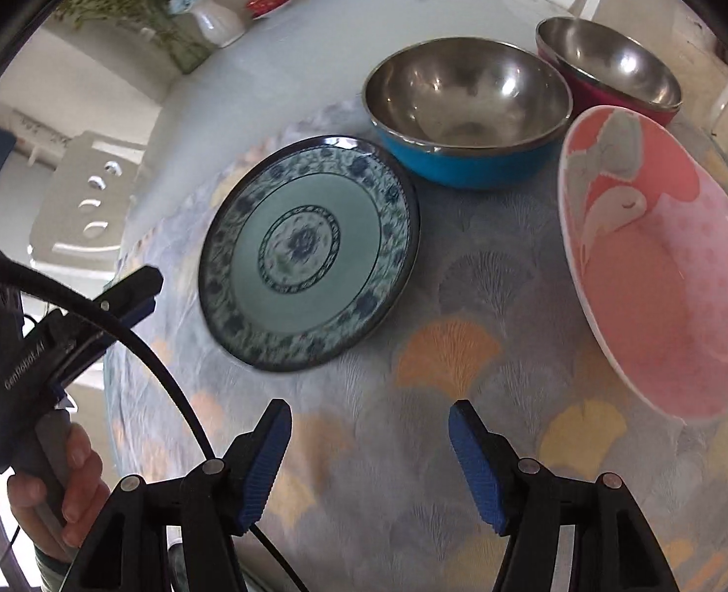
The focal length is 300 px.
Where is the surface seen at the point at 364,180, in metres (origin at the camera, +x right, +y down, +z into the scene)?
(0.000, -0.079, 0.197)

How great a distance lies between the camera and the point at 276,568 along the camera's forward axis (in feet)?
0.50

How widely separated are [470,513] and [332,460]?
0.289ft

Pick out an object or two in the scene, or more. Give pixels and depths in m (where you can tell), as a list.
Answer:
- blue-and-white patterned plate (309,255): 0.201 m
- pink flamingo bowl (659,255)
- red steel bowl (609,63)

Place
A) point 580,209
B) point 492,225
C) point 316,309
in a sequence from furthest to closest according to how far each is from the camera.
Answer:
point 316,309 > point 492,225 > point 580,209

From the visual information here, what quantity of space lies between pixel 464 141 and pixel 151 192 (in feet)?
1.39

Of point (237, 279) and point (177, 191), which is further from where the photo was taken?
point (177, 191)

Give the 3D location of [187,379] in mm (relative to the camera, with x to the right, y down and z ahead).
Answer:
(-150, 67, 220)

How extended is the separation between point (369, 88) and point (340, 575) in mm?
309

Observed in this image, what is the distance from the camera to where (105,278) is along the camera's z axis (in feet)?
1.32

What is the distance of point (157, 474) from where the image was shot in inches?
8.37

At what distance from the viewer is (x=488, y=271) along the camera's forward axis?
161 millimetres

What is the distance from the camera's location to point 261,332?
19.6cm

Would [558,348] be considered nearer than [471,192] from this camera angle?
Yes

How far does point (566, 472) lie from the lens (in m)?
0.12

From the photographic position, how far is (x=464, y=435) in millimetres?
91

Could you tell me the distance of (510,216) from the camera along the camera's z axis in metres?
0.16

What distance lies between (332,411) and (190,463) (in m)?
0.15
